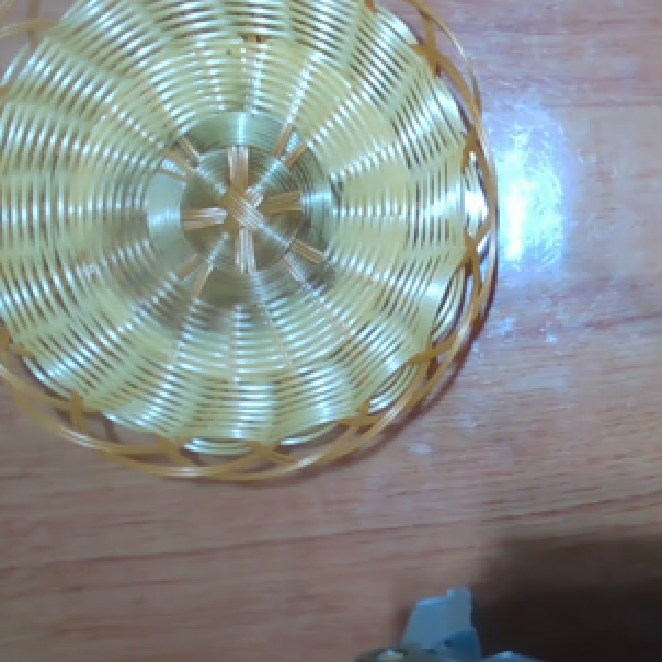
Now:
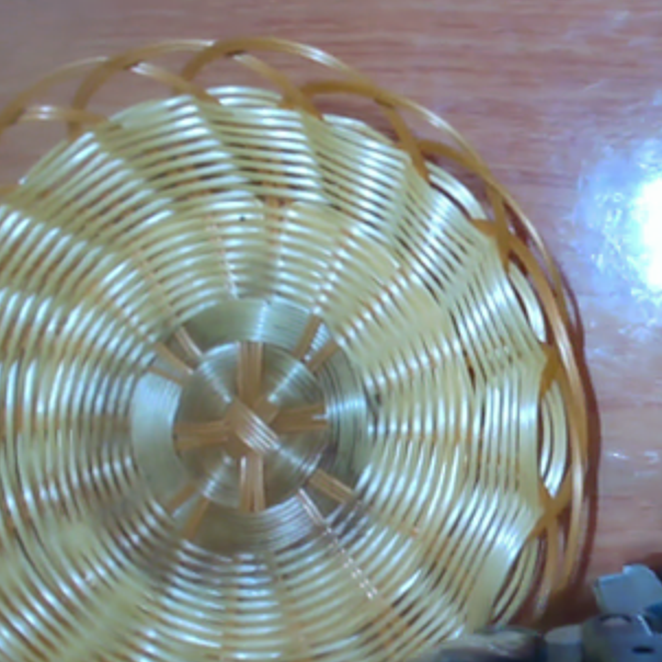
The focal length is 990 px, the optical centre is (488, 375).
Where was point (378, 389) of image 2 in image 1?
[340, 179]
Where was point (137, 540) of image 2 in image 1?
[156, 300]
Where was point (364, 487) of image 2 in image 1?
[332, 252]
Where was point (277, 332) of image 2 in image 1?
[258, 137]
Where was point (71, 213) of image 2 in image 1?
[97, 47]
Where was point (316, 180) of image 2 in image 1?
[286, 20]
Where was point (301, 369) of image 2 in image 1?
[279, 165]
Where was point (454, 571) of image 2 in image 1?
[400, 308]
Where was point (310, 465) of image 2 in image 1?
[289, 238]
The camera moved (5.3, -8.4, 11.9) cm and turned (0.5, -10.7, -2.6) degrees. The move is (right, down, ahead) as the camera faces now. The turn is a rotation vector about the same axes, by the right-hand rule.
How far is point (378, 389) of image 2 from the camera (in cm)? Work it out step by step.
In image 1: (340, 179)
Lens distortion: small
Corrected for the turn = (340, 179) rotated by (-0.5, 10.7, 2.6) degrees = (535, 188)
Shift in y = 188 − 389 = -201 px
Pixels from centre = 188 − 375 = -187 px
Depth = (focal length × move down − pixels from centre × move ahead) / shift = (990 × (-8.4) − (-187) × 11.9) / (-201) = (-8316 − (-2225.3)) / (-201) = -6090.7 / (-201) = 30.3 cm
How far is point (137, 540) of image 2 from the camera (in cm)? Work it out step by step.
In image 1: (156, 300)
Lens distortion: small
Corrected for the turn = (156, 300) rotated by (-0.5, 10.7, 2.6) degrees = (355, 301)
Shift in y = 301 − 540 = -239 px
Pixels from centre = 301 − 375 = -74 px
Depth = (focal length × move down − pixels from centre × move ahead) / shift = (990 × (-8.4) − (-74) × 11.9) / (-239) = (-8316 − (-880.6)) / (-239) = -7435.4 / (-239) = 31.1 cm
